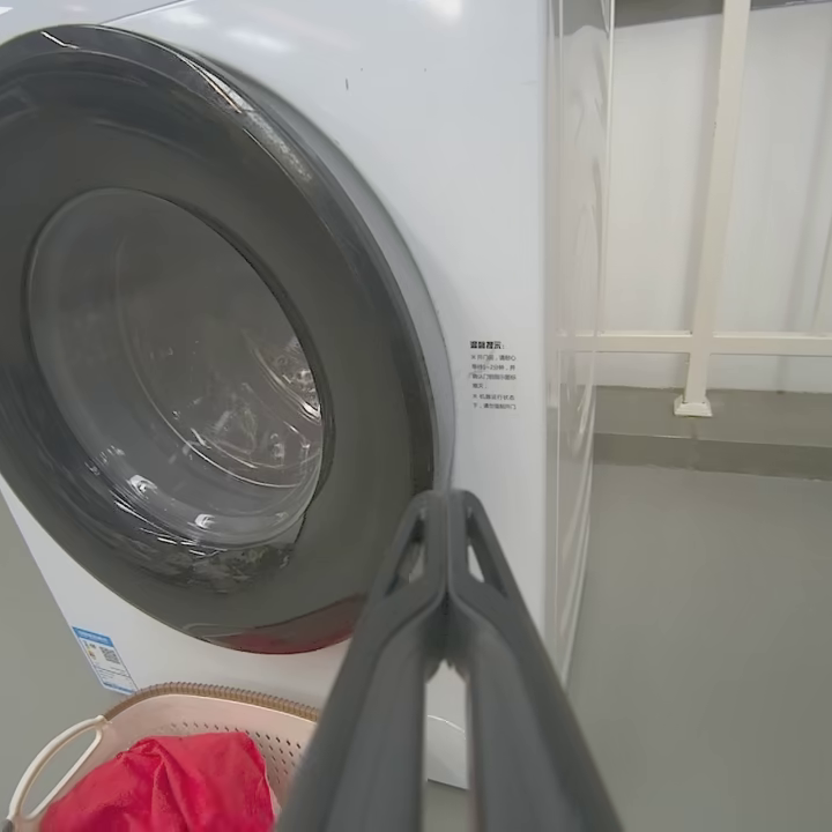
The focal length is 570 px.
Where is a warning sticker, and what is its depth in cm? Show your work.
Position in the image: (491, 359)
Edges: (494, 340), (494, 410)
Size in pixels = 410 - 340 = 70 px
True size: about 4.5 cm
Distance = focal length * true size / size in pixels = 570 * 4.5 / 70 = 36.6 cm
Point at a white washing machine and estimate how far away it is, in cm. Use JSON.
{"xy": [214, 192], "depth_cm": 33.0}
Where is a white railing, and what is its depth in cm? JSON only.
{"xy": [702, 342], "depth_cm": 105.8}
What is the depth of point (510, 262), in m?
0.320
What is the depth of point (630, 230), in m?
1.042
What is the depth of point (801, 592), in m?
0.786
